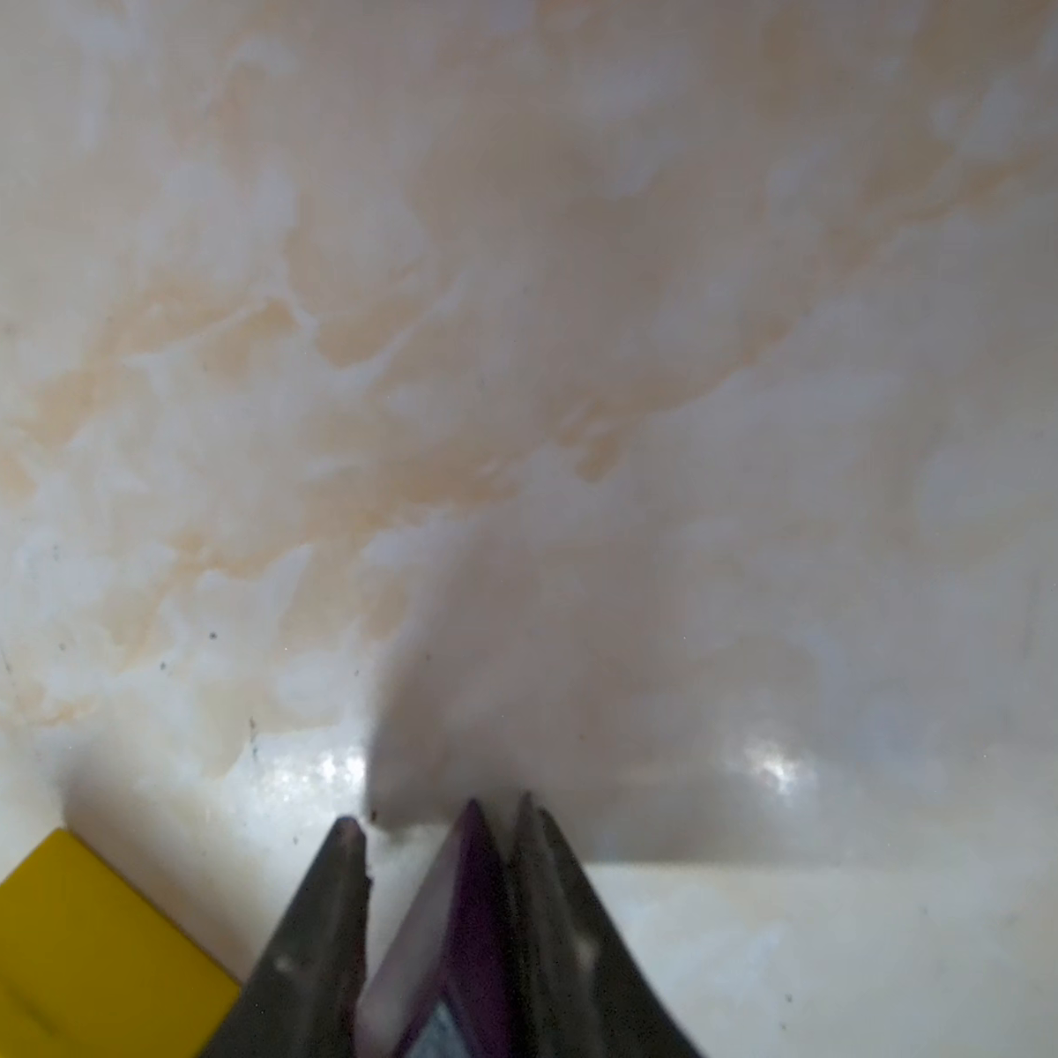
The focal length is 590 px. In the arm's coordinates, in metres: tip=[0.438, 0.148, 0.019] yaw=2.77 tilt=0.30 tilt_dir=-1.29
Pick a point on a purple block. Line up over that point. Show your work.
Purple block: pixel (450, 935)
Where the gripper would land: (446, 850)
Offset right in the image ~ 0.004 m
Offset up in the image ~ 0.001 m
Image right, in the arm's axes = (cos(yaw), sin(yaw)) = (cos(2.77), sin(2.77)) = (-0.932, 0.363)
Image up, in the arm's axes = (-sin(yaw), cos(yaw)) = (-0.363, -0.932)
Move = offset right * image right + offset up * image up = 0.004 * (-0.932, 0.363) + 0.001 * (-0.363, -0.932) = (-0.004, 0.001) m
Target = tip + move = (0.438, 0.148) + (-0.004, 0.001) = (0.434, 0.149) m
Length of the move = sqrt((-0.004)**2 + 0.001**2) = 0.004 m
Lined up to begin with (within 0.02 m)? 0.004 < 0.02, so yes
